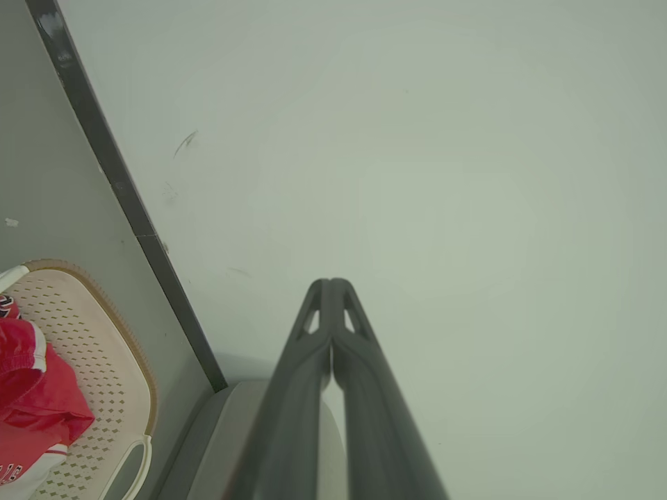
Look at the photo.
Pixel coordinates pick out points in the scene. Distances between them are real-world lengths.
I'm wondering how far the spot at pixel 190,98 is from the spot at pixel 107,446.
approximately 49.1cm

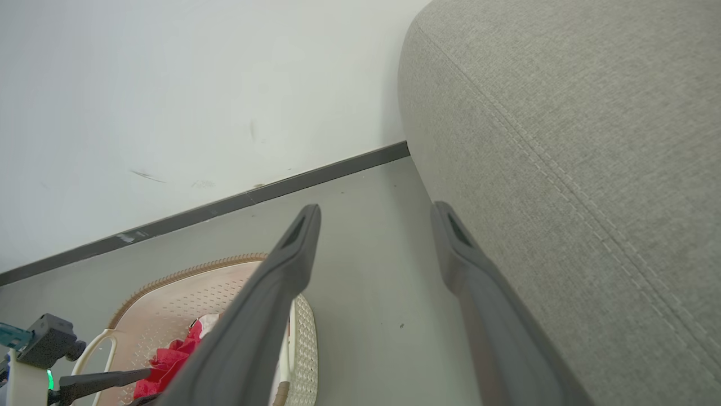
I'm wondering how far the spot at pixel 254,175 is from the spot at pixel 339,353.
approximately 39.3cm

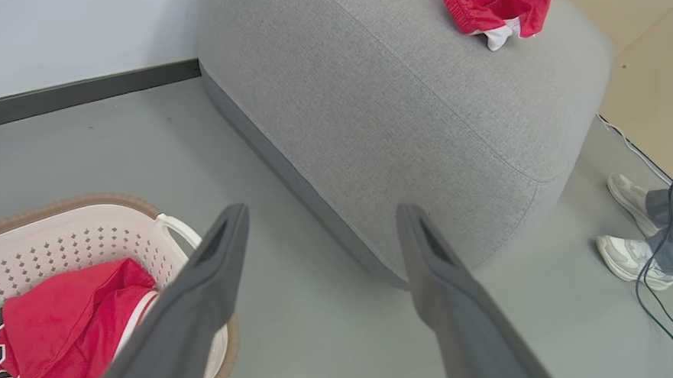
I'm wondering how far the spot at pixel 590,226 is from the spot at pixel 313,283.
approximately 88.1cm

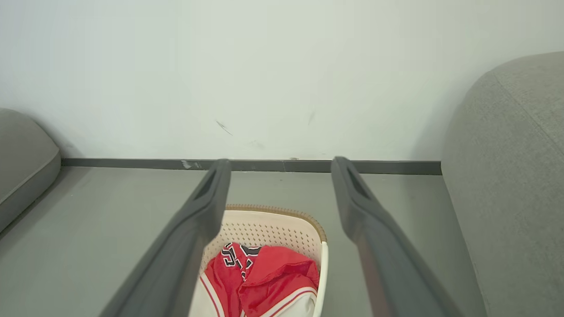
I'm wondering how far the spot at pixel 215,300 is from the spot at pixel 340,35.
approximately 55.0cm

